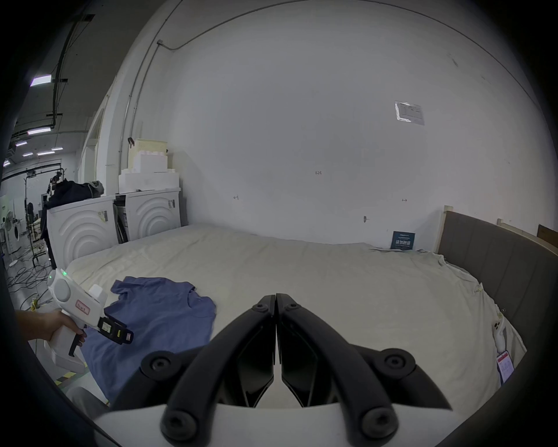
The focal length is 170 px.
Operator: How far is the surface at (159,131) from me, looking through this camera?
Robot: The surface at (159,131) lies at roughly 152.2 centimeters from the camera.
Operator: How far is the surface at (341,241) from me, looking through this camera?
Robot: The surface at (341,241) lies at roughly 108.7 centimeters from the camera.
Operator: How far is the surface at (181,205) from me, looking through this camera?
Robot: The surface at (181,205) lies at roughly 155.6 centimeters from the camera.
